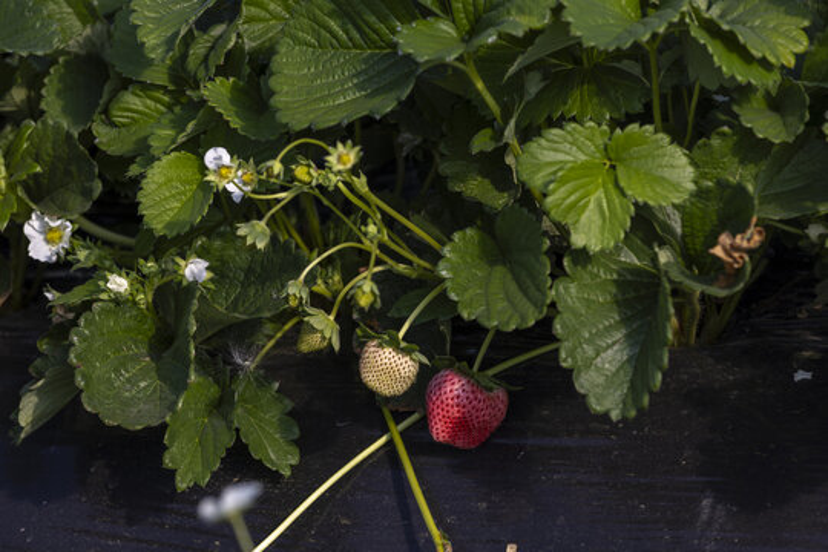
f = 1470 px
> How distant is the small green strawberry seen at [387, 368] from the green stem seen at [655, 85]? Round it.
7 inches.
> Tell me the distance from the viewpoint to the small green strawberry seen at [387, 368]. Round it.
25 inches.
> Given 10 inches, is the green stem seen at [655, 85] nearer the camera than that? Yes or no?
No.
